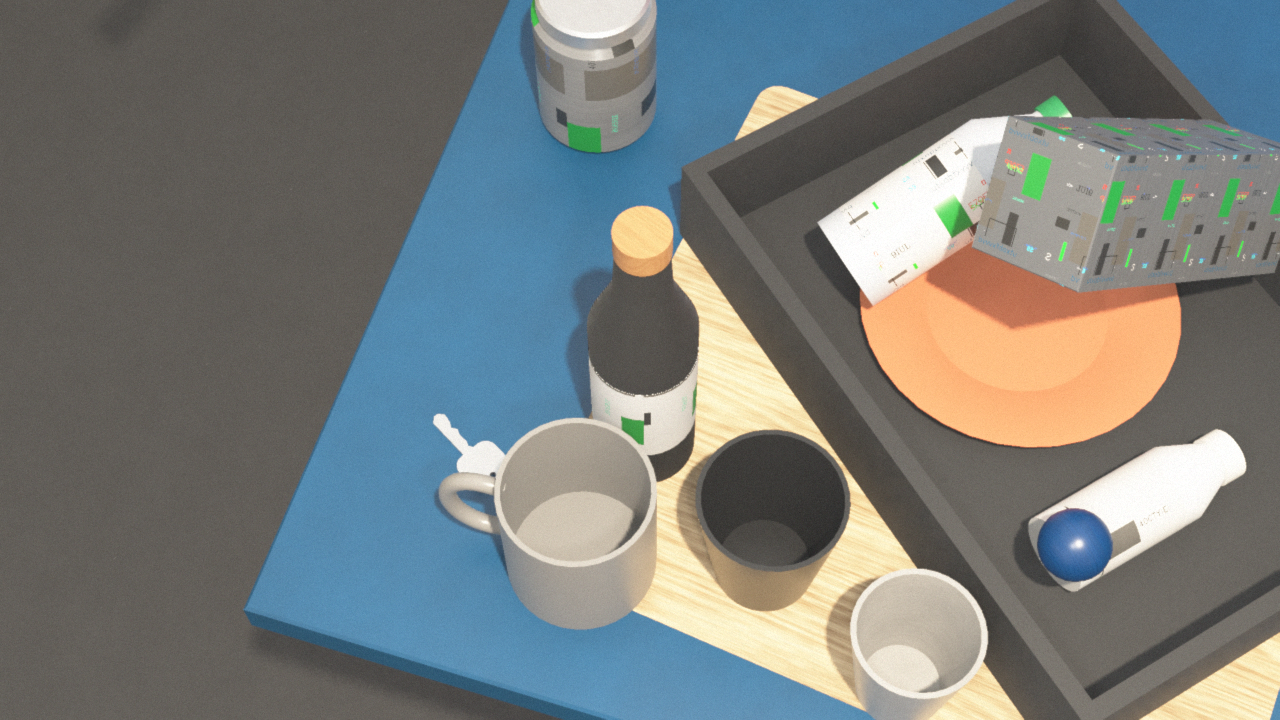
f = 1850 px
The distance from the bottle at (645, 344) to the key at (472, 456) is 186 mm.
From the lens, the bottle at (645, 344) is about 953 mm away.
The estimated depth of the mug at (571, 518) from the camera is 1074 mm.
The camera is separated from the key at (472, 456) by 1094 mm.
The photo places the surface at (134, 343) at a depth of 2217 mm.
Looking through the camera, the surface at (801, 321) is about 1054 mm away.
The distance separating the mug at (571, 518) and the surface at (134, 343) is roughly 1281 mm.
